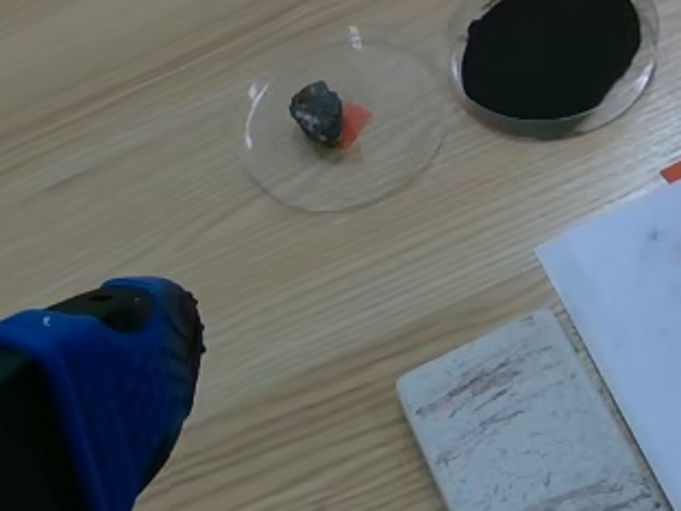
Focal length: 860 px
The spot at (612, 494) has a depth from the camera of 254 mm.
The spot at (671, 70) has a depth from the camera of 339 mm.
The spot at (427, 120) has a depth from the camera of 363 mm.
The spot at (112, 31) has a depth from the camera of 449 mm.
The spot at (323, 133) has a depth from the camera of 359 mm.
The spot at (355, 201) has a depth from the camera of 354 mm.
